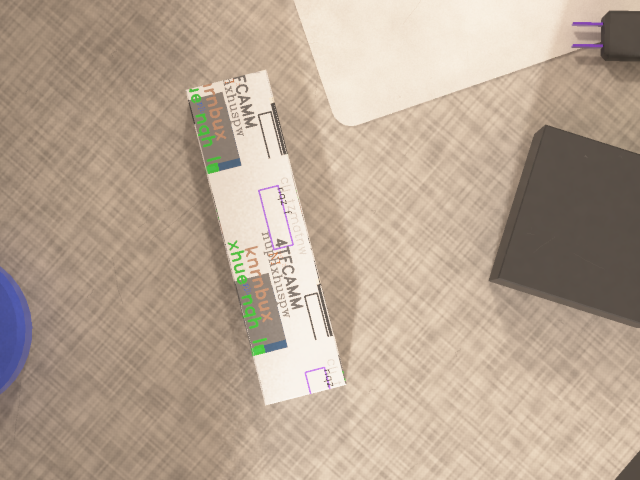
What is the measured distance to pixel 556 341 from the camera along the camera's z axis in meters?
1.116

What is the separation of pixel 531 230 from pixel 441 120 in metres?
0.098

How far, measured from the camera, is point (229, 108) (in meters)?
1.082

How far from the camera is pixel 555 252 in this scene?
1064mm

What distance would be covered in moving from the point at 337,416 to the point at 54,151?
225 millimetres

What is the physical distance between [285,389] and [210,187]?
0.120 meters

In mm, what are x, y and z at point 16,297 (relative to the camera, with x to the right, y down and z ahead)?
(-170, 32, 1083)

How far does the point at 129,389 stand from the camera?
111.3cm

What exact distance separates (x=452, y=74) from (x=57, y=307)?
0.266 meters

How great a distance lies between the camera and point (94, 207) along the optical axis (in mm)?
1118

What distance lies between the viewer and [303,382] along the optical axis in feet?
3.527

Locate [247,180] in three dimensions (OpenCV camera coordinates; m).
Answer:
(-0.041, -0.033, 1.080)

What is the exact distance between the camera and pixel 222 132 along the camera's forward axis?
3.547 ft

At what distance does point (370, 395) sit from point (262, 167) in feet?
0.486

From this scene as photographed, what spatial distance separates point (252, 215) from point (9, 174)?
5.89 inches

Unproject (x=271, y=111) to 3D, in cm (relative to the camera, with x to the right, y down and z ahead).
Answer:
(-2.7, -7.2, 108.2)

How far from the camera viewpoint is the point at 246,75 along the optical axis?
1.083 m

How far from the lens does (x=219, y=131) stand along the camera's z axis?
3.547 ft
